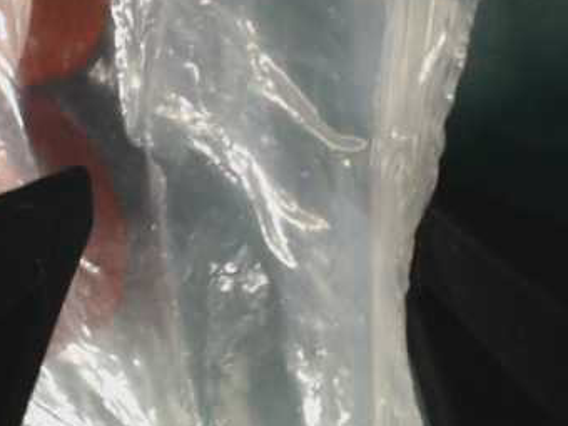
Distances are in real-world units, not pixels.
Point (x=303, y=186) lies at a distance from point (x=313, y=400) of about 3.8 centimetres.
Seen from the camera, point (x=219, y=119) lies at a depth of 17.6 centimetres.
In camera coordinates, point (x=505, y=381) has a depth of 12.5 centimetres.
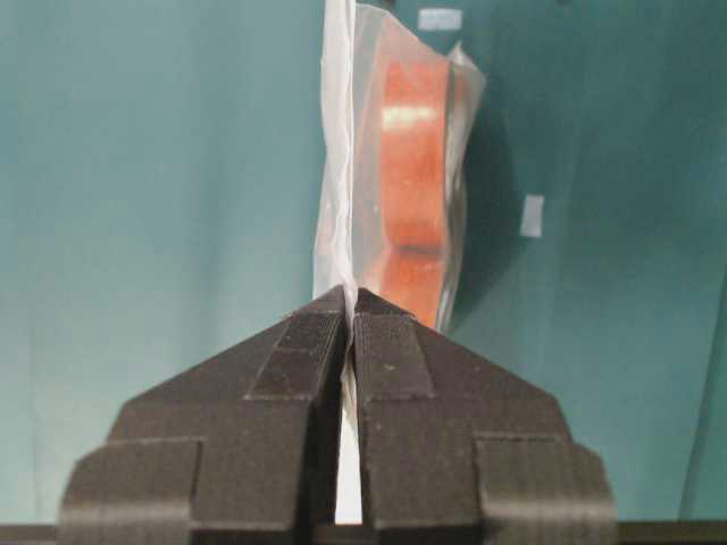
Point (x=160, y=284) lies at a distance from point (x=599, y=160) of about 21.3 centimetres.
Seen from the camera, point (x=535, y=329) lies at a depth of 34.2 centimetres.
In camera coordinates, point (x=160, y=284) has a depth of 36.2 centimetres.
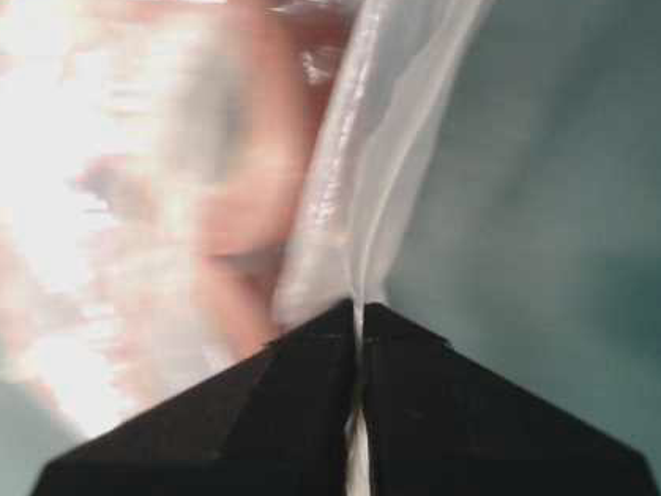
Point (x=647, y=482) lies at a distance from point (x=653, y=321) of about 7.7 centimetres.
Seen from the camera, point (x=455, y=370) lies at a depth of 11.6 centimetres.
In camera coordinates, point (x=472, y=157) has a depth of 17.3 centimetres.
